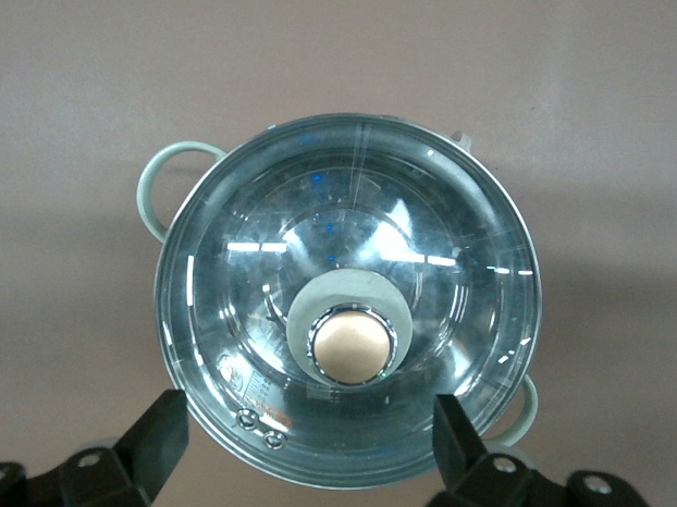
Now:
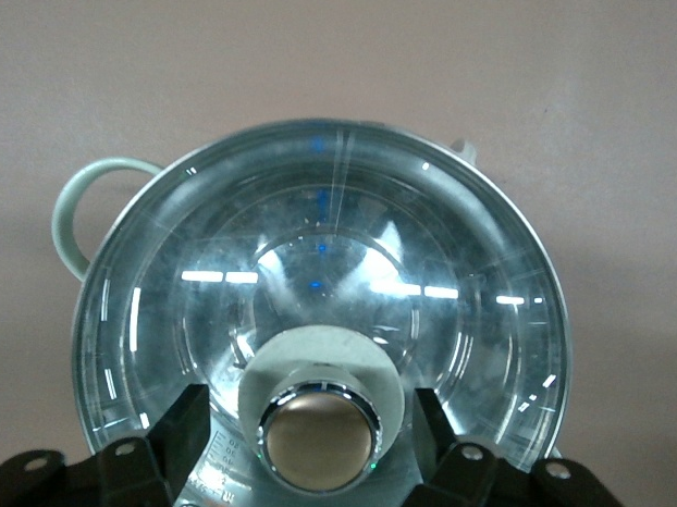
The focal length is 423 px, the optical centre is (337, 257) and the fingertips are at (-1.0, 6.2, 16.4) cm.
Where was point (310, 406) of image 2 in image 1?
[345, 321]
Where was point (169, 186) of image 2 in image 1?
[227, 167]
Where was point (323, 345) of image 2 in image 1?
[353, 283]
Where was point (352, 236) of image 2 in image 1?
[367, 211]
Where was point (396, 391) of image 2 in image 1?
[407, 319]
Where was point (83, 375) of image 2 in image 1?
[161, 322]
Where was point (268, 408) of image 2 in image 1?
[314, 324]
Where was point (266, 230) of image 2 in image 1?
[295, 205]
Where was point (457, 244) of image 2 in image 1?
[456, 218]
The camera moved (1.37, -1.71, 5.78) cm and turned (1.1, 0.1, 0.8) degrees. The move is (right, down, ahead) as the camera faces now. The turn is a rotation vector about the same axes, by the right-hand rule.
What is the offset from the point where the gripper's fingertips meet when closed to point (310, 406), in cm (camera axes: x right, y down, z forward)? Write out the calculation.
Match in image 1: (345, 321)
Lens distortion: small
Without the rotation = (345, 321) rotated by (-1.1, -0.1, -0.8) degrees = (345, 329)
Parallax in y = 329 − 406 = -77 px
Pixels from centre = 329 − 257 = 72 px
Depth = (focal length × move down − pixels from centre × move ahead) ÷ parallax = (423 × (-1.71) − 72 × 5.78) ÷ (-77) = (-723.33 − 416.16) ÷ (-77) = -1139.49 ÷ (-77) = 14.8 cm
Right of the camera = (x − centre x) × depth ÷ focal length = (310 − 337) × 14.8 ÷ 423 = -0.9 cm
Down from the camera = (y − centre y) × depth ÷ focal length = (406 − 257) × 14.8 ÷ 423 = 5.2 cm
From the fingertips = (right, down, depth) − fingertips = (-0.9, 5.2, 14.8) − (-1.0, 6.2, 16.4) = (0.1, -1.0, -1.6) cm
Would the fingertips close on that exact spot? maybe
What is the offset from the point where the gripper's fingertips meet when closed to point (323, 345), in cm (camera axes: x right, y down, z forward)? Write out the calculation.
Match in image 1: (353, 283)
Lens distortion: small
Without the rotation = (353, 283) rotated by (-1.1, -0.1, -0.8) degrees = (353, 291)
Parallax in y = 291 − 345 = -54 px
Pixels from centre = 291 − 257 = 34 px
Depth = (focal length × move down − pixels from centre × move ahead) ÷ parallax = (423 × (-1.71) − 34 × 5.78) ÷ (-54) = (-723.33 − 196.52) ÷ (-54) = -919.85 ÷ (-54) = 17.0 cm
Right of the camera = (x − centre x) × depth ÷ focal length = (323 − 337) × 17.0 ÷ 423 = -0.6 cm
Down from the camera = (y − centre y) × depth ÷ focal length = (345 − 257) × 17.0 ÷ 423 = 3.5 cm
From the fingertips = (right, down, depth) − fingertips = (-0.6, 3.5, 17.0) − (-1.0, 6.2, 16.4) = (0.4, -2.7, 0.6) cm
Would the fingertips close on that exact spot? no
